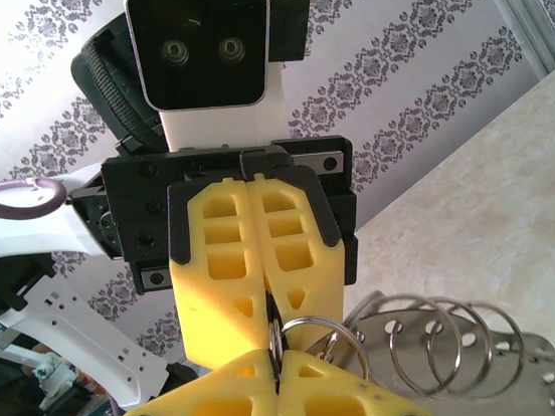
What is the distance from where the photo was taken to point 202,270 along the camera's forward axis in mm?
109

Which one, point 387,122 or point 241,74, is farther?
point 387,122

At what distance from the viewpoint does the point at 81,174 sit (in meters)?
0.316

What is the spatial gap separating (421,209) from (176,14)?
1.922 feet

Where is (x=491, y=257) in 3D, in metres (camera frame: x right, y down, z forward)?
(0.252, 0.059, 0.462)

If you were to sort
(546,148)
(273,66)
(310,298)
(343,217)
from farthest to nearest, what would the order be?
(546,148) > (343,217) > (273,66) > (310,298)

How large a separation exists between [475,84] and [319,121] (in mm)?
289

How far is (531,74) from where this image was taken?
2.349ft

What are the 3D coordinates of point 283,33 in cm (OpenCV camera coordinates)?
(0.2, -6.0, 13.8)

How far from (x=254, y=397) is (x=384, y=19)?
2.376 ft

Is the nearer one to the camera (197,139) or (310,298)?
(310,298)

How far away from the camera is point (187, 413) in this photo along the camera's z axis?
6.6 cm

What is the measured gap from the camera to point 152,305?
830 millimetres

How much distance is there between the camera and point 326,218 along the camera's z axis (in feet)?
0.411

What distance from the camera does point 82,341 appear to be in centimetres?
44.5

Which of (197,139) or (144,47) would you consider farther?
(197,139)

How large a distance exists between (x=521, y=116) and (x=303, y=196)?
65.0 centimetres

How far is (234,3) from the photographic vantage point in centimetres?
12.3

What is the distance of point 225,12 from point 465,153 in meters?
0.643

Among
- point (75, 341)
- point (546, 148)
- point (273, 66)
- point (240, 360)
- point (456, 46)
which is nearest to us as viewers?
point (240, 360)

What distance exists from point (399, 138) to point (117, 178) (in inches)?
26.46

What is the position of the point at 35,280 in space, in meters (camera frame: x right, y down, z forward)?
(-0.262, 0.079, 0.422)

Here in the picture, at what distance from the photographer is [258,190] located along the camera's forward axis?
0.134 metres
